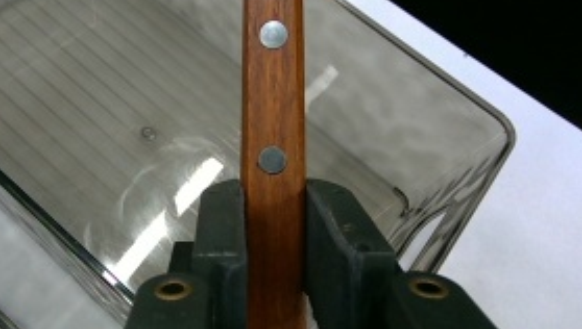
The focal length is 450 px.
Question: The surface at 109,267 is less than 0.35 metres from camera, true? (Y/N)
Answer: Y

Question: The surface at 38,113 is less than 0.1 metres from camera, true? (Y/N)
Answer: N

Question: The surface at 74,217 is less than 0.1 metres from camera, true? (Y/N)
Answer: N

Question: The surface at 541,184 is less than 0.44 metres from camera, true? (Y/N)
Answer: Y

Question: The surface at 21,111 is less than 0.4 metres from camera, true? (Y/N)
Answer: Y

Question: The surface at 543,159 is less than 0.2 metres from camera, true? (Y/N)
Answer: N

